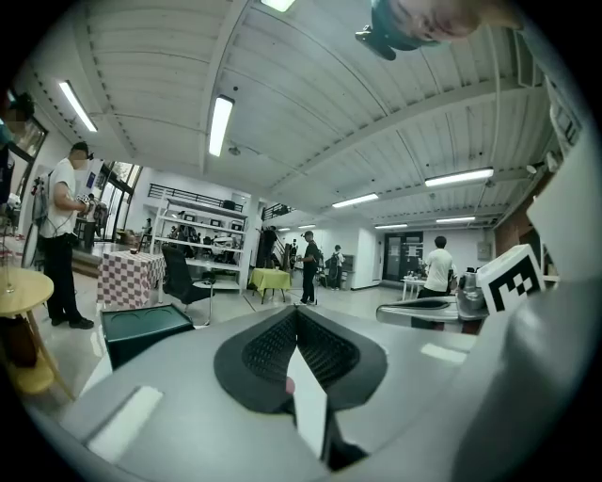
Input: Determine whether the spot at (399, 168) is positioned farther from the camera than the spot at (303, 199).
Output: No.
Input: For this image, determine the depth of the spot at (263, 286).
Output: About 2.64 metres.
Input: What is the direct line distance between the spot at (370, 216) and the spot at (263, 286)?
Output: About 4.89 metres.
